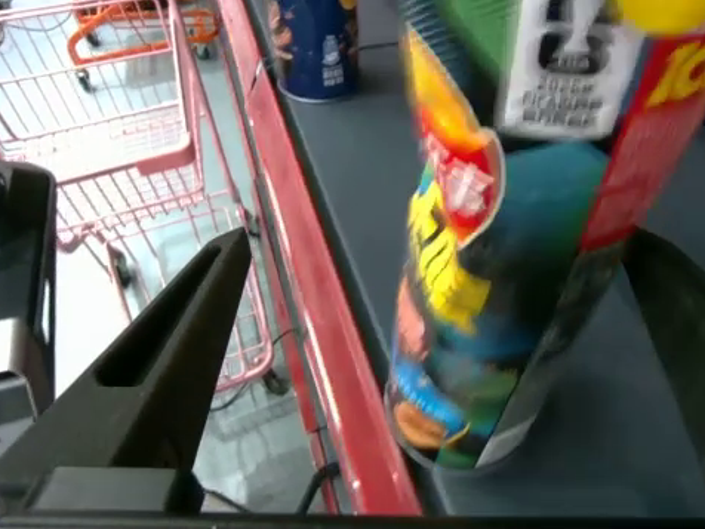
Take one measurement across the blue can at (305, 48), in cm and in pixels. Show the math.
True size ≈ 6.2 cm
Edges: (274, 48), (357, 48)
Size in pixels = 357 - 274 = 83 px
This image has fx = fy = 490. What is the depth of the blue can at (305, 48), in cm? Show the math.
Distance from the camera = focal length * true size / size in pixels = 490 * 6.2 / 83 = 36.6 cm
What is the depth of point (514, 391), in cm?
14.0
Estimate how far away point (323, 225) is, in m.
0.306
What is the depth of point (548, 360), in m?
0.131
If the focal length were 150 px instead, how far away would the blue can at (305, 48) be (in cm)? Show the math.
Distance from the camera = focal length * true size / size in pixels = 150 * 6.2 / 83 = 11.2 cm
